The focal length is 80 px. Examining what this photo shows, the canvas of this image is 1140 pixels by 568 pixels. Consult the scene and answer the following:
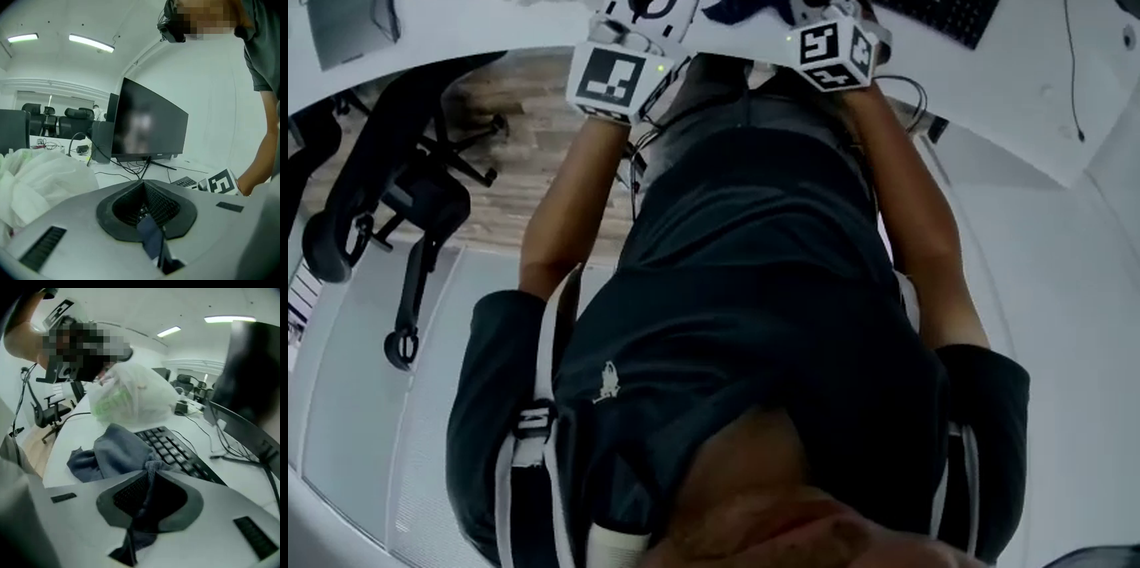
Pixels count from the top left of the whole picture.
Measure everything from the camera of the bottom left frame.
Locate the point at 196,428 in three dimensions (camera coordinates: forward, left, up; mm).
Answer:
(286, -228, -1)

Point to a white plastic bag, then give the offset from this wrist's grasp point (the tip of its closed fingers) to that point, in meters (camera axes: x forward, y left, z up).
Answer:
[131, 398], offset (0.106, 0.033, 0.132)

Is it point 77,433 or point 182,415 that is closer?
point 77,433

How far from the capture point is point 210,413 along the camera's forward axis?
0.315 metres

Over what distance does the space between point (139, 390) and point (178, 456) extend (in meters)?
0.187

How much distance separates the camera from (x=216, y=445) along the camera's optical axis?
0.201 m

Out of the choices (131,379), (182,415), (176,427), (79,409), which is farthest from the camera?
(182,415)

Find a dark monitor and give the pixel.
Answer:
[273, 398]

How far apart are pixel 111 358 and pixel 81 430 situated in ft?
0.663

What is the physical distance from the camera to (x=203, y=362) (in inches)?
81.29

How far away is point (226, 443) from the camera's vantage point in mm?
207

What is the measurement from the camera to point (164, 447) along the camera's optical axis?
0.168 m

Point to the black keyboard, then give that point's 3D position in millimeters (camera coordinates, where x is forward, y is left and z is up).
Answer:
[178, 452], at (157, -80, -52)

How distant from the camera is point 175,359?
10.448 feet

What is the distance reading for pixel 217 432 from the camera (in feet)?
0.865

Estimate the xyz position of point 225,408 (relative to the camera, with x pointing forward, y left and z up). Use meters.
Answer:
(0.173, -0.260, 0.064)

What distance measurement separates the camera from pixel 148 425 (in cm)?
26.9

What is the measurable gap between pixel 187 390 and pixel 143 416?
161.5 cm

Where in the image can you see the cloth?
(112, 452)

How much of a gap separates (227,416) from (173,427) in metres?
0.257
